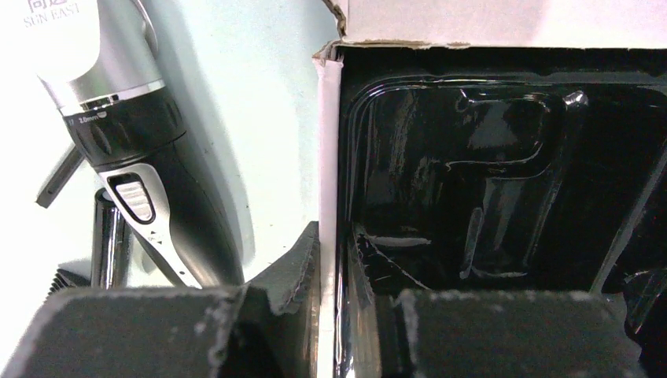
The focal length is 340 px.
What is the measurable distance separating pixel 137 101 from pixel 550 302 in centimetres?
14.0

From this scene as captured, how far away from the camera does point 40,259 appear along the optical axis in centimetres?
20.2

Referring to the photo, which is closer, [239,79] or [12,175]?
[239,79]

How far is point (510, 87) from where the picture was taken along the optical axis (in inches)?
5.65

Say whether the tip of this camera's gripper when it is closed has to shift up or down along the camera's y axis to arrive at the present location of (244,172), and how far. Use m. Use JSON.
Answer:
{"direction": "up", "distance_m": 0.027}

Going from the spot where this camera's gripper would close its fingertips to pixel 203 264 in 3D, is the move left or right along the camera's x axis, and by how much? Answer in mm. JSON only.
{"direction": "left", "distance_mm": 62}

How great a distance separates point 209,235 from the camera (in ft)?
0.519

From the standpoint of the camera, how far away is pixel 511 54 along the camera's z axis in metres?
0.134

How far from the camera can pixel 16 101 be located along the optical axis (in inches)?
6.23

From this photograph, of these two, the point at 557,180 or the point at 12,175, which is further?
the point at 12,175

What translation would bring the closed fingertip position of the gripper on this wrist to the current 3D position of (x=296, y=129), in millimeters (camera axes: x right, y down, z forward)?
(-18, -46, 14)

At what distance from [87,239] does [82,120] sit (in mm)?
105

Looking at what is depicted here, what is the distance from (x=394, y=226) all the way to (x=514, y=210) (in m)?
0.058

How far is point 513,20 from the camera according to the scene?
8.6 centimetres

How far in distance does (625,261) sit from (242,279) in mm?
179

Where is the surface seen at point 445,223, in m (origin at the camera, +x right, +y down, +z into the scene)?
(0.055, 0.016, 0.170)

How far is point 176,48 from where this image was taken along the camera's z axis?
0.147 meters

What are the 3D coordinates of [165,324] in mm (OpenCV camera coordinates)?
(-16, 13, 32)

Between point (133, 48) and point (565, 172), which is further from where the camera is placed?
point (565, 172)

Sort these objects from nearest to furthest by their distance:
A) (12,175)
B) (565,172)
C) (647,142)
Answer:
(647,142), (565,172), (12,175)

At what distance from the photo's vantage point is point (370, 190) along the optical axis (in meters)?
0.168

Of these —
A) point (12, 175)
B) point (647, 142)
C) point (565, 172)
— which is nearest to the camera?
point (647, 142)

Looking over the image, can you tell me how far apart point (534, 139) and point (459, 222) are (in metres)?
0.051

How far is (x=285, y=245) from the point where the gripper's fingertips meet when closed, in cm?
5.6

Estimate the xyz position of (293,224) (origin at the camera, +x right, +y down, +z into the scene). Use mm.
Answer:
(-24, 19, 188)

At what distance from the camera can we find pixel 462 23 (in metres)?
0.086

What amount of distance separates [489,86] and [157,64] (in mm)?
146
